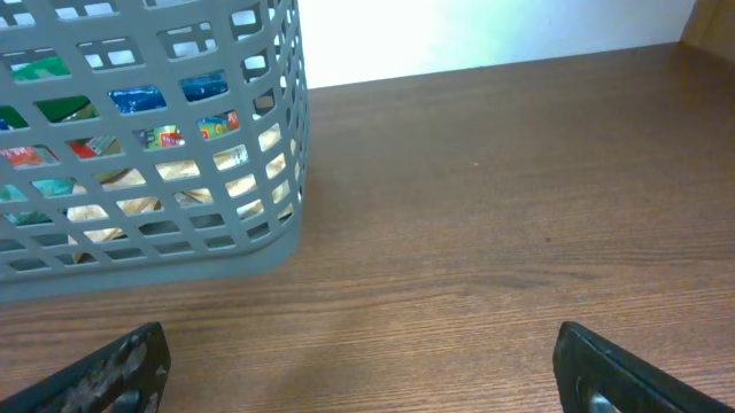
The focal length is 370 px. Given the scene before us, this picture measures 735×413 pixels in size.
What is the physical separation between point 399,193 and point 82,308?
289mm

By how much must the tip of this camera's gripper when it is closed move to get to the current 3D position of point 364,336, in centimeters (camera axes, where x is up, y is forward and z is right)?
(-5.6, 16.1, 0.1)

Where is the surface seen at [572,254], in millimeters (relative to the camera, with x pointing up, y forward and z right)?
(-39, 291, 164)

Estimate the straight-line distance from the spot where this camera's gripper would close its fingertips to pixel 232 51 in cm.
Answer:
15.6

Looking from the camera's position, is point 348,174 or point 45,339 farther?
point 348,174

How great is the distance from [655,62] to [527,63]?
17.7 centimetres

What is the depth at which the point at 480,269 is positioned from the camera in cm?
28.9

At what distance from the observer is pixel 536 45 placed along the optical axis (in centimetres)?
58.1

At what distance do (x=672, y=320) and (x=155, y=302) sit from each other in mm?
373

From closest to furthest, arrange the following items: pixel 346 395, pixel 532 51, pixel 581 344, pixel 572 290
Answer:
pixel 581 344 → pixel 346 395 → pixel 572 290 → pixel 532 51

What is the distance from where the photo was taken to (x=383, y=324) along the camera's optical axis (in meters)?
0.262

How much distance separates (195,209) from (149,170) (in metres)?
0.040

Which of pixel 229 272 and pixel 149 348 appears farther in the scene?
pixel 229 272

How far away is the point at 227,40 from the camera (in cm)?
17.9

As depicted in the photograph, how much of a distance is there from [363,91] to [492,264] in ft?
1.196

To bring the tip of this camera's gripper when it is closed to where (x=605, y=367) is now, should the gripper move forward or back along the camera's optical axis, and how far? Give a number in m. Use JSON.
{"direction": "back", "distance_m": 0.027}

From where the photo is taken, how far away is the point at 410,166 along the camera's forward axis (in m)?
0.402

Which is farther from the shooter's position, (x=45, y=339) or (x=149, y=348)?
(x=45, y=339)

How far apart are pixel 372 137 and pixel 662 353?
0.337 metres

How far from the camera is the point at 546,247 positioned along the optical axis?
300 millimetres

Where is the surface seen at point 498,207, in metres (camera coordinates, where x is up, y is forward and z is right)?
(-0.002, 0.341, 0.123)

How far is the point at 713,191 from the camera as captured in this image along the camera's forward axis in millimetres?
329

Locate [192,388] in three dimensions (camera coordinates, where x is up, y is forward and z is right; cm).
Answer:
(-11.8, 23.8, -11.1)

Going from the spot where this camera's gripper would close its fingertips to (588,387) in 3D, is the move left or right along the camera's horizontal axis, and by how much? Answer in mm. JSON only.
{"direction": "right", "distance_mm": 42}

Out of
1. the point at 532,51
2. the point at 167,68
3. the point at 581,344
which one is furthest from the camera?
the point at 532,51

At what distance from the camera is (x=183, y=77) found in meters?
0.184

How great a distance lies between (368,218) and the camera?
346 mm
